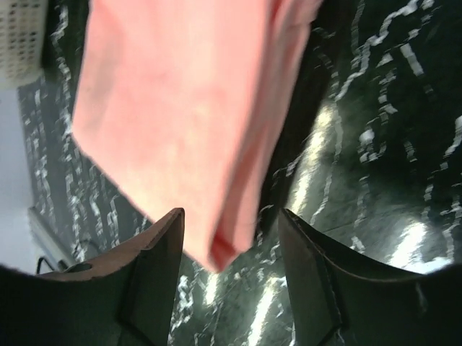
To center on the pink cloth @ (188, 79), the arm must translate left.
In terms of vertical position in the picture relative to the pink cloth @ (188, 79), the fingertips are further down.
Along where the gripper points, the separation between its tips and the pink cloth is 0.094 m.
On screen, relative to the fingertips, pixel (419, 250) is lower.
